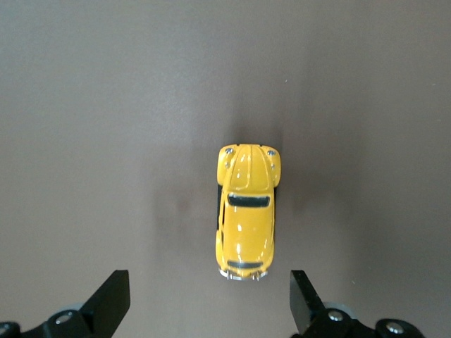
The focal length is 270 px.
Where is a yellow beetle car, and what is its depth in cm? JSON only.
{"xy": [249, 168], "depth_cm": 19.6}
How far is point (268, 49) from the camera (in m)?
0.199
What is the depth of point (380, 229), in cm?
22.3
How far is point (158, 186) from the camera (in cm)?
21.8
